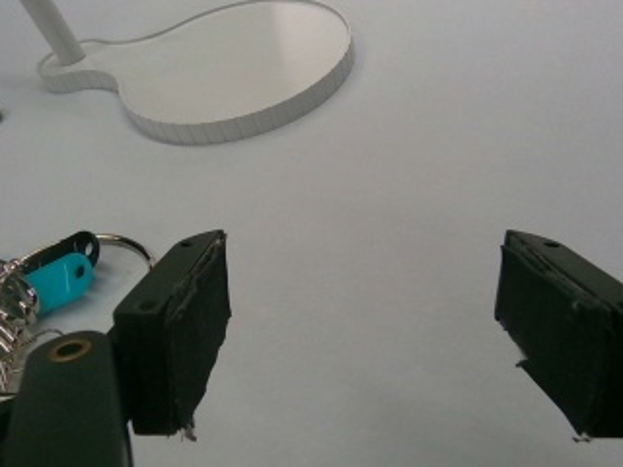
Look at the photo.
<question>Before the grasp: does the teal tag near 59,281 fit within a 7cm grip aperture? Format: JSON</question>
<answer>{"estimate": true}</answer>
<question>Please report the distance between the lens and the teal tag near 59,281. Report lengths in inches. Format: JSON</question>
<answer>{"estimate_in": 7.5}</answer>
